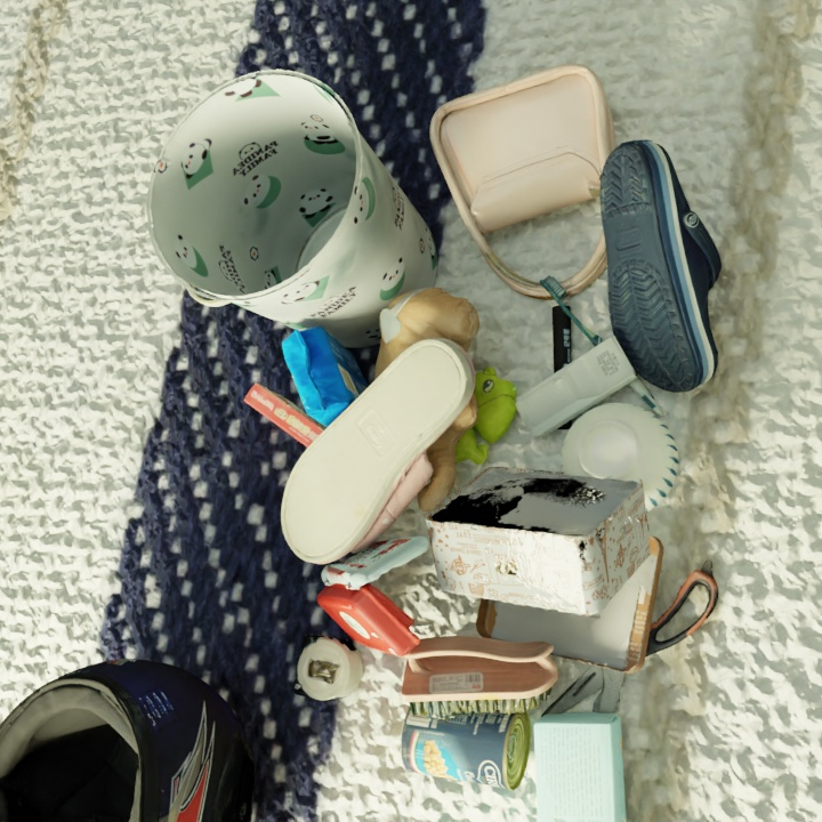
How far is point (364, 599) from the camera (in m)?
0.97
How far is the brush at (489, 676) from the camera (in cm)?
98.4
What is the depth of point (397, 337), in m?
1.03
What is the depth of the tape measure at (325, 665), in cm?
109.7
